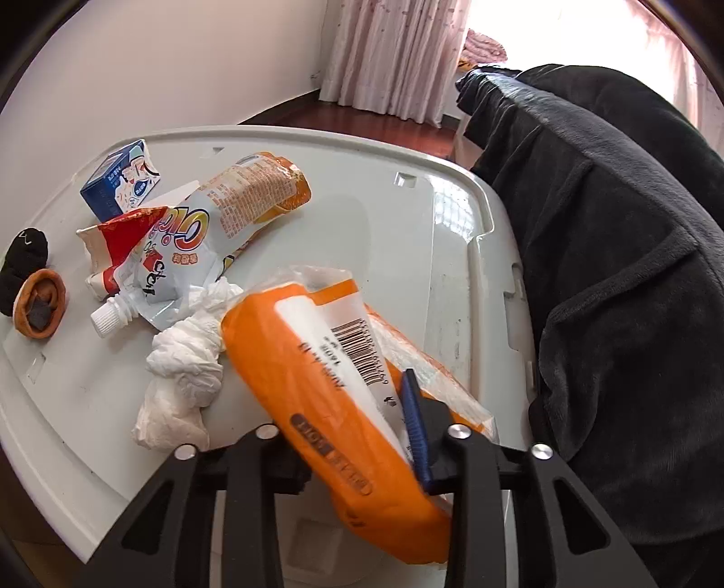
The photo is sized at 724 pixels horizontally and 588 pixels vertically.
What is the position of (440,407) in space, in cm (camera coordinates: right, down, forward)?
(2.6, 3.2, 8.9)

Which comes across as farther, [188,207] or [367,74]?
[367,74]

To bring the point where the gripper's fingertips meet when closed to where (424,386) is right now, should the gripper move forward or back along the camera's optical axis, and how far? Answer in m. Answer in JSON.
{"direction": "back", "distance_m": 0.030}

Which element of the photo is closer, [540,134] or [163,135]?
[540,134]

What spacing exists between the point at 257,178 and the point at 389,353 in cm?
13.5

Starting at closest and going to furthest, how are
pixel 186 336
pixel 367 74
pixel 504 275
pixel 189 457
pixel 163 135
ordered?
pixel 189 457 → pixel 186 336 → pixel 504 275 → pixel 163 135 → pixel 367 74

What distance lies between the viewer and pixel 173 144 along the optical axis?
26.3 centimetres

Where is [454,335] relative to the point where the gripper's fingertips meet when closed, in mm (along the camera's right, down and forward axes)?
(52, -24, 29)

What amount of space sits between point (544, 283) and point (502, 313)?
0.052m

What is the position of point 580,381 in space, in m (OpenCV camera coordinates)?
(0.109, 0.034, 0.108)

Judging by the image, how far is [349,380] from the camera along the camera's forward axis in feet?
0.257

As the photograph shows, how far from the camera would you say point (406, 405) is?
3.41 inches

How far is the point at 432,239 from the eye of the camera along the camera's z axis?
20.4 centimetres

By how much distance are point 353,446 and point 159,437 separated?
81 millimetres

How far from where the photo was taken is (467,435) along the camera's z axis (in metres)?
0.073

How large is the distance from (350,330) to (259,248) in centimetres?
11.3

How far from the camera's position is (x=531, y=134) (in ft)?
0.686

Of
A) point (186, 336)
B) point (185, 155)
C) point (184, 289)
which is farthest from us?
point (185, 155)

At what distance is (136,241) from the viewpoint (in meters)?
0.144

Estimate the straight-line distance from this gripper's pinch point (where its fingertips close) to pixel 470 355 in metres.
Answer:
0.066

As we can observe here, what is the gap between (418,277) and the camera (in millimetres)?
179

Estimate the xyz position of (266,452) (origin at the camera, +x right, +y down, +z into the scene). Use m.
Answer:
(-0.028, 0.040, 0.069)

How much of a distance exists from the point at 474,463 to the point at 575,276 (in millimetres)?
150

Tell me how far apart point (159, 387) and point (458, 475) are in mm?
111

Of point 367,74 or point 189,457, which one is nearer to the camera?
point 189,457

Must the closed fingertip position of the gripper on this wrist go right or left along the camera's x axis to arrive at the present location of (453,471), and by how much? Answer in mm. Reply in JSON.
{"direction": "right", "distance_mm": 23}

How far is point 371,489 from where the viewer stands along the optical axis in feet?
0.199
